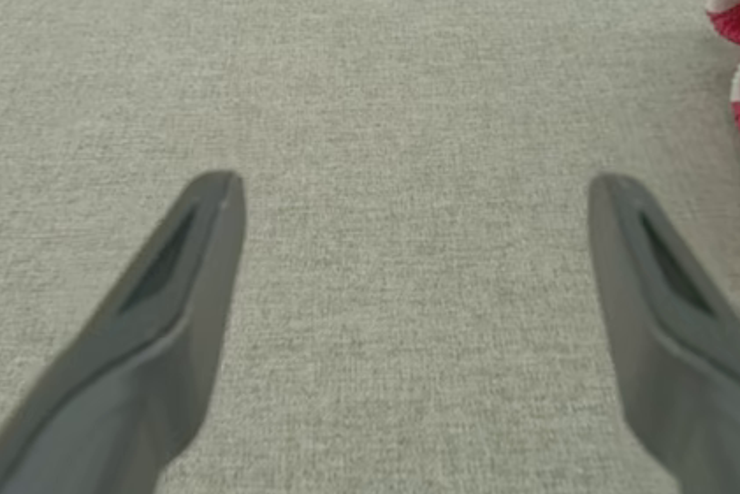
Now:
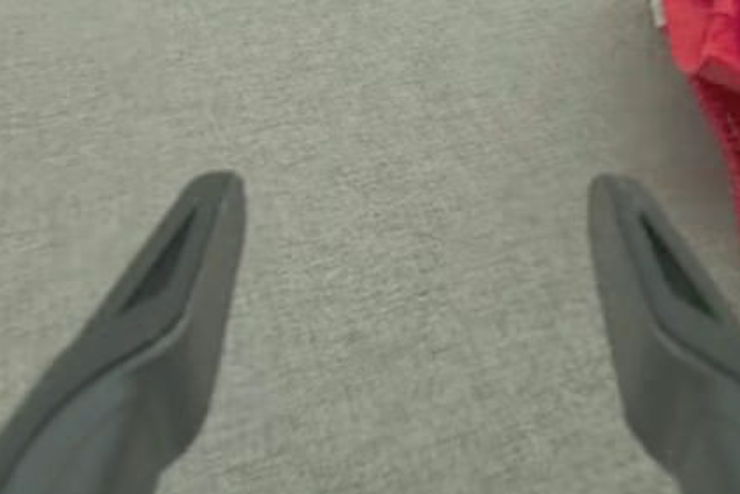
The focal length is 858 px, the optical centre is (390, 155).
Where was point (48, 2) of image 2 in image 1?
out of view
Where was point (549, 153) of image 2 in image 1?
out of view
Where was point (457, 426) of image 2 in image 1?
out of view
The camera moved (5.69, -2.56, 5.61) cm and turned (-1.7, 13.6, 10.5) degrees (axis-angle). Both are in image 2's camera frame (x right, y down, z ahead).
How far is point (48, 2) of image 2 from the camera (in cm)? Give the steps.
In image 1: out of view, so can't triangulate
Depth: about 29.1 cm
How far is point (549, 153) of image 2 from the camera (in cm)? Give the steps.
In image 1: out of view, so can't triangulate
Depth: about 22.1 cm
